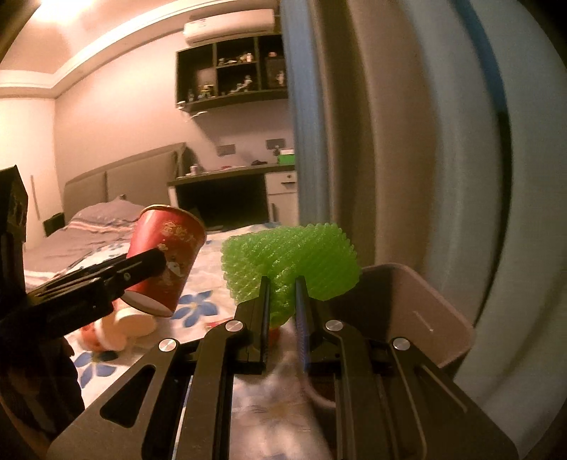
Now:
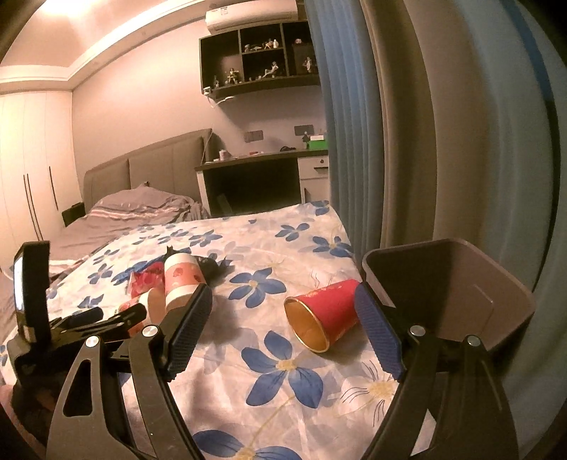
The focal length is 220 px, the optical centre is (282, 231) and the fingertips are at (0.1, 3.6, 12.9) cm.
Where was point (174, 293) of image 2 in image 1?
[123, 312]
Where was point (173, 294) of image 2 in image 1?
[122, 312]
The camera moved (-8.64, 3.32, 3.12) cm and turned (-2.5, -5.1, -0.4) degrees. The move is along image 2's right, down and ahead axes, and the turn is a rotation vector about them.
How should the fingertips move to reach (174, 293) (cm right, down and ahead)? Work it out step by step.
Same point in image 1: (123, 312)
Lens distortion: too large to triangulate
Depth ~ 23.8 cm
Right of the camera ~ -13.1 cm
Down from the camera ~ 7.5 cm
Offset = (right, down, depth) - fingertips = (-13.1, 7.5, 23.8) - (0.1, 3.6, 12.9) = (-13.2, 3.9, 10.9) cm
Between the fingers? no
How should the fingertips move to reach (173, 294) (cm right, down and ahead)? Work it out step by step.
Same point in image 1: (122, 312)
Lens distortion: too large to triangulate
Depth ~ 23.8 cm
Right of the camera ~ -13.4 cm
Down from the camera ~ 7.7 cm
Offset = (right, down, depth) - fingertips = (-13.4, 7.7, 23.8) - (0.1, 3.6, 12.9) = (-13.5, 4.1, 10.9) cm
Between the fingers? no
